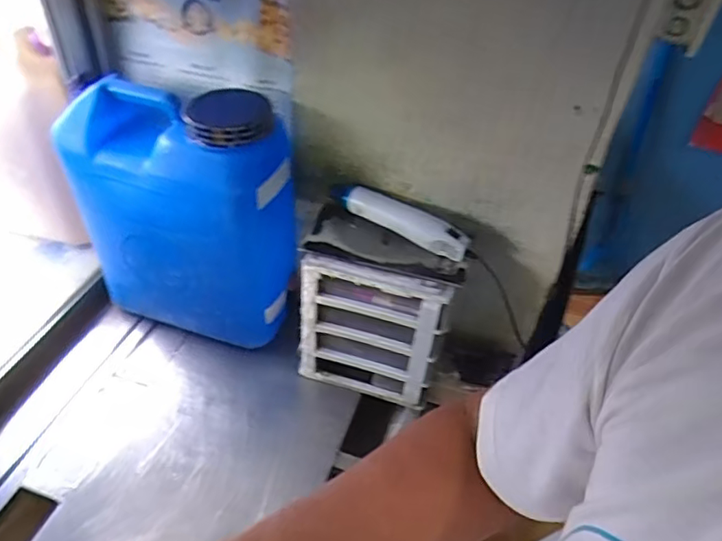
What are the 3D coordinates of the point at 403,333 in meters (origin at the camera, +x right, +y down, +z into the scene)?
(0.062, 0.092, 0.799)

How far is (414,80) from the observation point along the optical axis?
28.92 inches

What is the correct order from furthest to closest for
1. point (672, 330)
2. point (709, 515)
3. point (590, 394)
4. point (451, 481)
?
point (451, 481) > point (590, 394) > point (672, 330) > point (709, 515)

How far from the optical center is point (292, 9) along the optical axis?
0.71 m

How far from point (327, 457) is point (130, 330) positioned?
43.1cm

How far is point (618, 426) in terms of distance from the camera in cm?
23.6

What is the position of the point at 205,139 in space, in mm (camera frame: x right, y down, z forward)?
(-200, -169, 708)

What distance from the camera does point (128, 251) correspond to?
0.85 metres

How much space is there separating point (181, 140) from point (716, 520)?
0.69 meters

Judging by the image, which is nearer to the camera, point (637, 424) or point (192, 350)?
point (637, 424)

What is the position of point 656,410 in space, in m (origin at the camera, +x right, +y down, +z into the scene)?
(0.118, 0.056, 0.219)

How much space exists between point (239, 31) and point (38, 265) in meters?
0.74

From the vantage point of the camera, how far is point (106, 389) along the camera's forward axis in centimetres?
90.1

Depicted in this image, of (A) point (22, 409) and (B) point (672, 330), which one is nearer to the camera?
(B) point (672, 330)

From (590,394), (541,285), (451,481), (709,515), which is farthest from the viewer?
(541,285)

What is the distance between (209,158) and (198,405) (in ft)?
1.30

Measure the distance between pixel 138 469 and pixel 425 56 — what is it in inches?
27.09

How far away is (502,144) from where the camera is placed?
0.71 m

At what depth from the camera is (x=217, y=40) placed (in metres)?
0.79

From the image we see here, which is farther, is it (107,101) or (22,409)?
(22,409)

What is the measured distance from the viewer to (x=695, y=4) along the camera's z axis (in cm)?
58.3

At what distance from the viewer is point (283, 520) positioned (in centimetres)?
38.4

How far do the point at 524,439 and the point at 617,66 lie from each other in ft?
1.50
